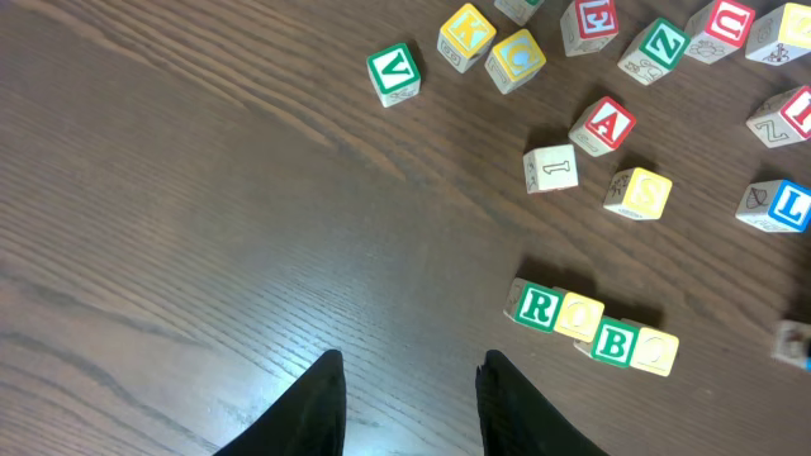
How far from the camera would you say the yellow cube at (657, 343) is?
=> The range from the camera to the yellow cube at (657, 343) is 29 cm.
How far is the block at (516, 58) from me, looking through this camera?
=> The camera is separated from the block at (516, 58) by 29 cm.
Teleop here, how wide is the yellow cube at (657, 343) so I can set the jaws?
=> The width of the yellow cube at (657, 343) is 3 cm.
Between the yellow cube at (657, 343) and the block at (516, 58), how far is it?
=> The estimated distance from the yellow cube at (657, 343) to the block at (516, 58) is 23 cm.
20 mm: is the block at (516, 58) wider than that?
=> Yes.
